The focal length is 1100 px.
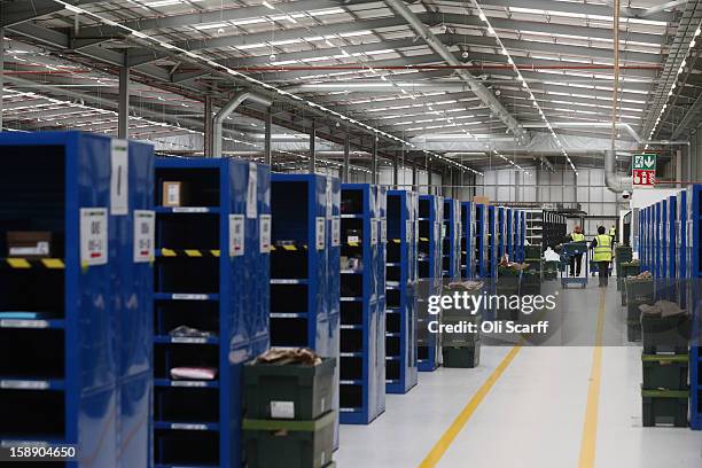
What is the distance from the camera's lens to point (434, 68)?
21.7 m

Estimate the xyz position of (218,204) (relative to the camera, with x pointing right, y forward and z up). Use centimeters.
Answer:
(-105, 866, 23)

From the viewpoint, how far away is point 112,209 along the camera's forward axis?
5820 mm

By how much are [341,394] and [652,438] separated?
10.6 ft

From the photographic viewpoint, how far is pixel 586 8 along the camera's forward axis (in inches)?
658

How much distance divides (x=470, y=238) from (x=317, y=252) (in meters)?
10.7

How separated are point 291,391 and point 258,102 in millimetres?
17370

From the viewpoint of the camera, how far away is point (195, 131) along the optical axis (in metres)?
31.6

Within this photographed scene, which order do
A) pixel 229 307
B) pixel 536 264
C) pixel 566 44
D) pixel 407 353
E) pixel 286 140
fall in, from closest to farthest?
pixel 229 307, pixel 407 353, pixel 566 44, pixel 536 264, pixel 286 140

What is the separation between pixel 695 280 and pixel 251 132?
24939 mm

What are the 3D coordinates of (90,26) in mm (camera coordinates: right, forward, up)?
(-3937, 16547, 3123)

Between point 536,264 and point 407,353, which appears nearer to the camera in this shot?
point 407,353

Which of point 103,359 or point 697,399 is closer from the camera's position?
point 103,359

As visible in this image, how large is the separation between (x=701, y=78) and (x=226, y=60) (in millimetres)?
9918

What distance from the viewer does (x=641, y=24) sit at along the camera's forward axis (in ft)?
58.6

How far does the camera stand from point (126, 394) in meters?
6.07

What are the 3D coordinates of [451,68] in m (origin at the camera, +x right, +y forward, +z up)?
(1.98, 21.66, 3.27)

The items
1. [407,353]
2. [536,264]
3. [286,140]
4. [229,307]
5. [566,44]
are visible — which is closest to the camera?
[229,307]

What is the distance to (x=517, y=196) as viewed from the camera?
52.2m

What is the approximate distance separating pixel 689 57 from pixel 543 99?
899 cm

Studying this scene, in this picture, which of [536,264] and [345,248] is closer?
[345,248]

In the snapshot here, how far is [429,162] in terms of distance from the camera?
48.2 meters

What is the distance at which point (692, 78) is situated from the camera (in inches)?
904
